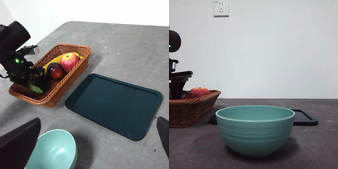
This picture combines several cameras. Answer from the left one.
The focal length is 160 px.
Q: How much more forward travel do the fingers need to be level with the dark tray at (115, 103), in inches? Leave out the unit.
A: 12.4
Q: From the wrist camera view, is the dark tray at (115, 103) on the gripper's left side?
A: No
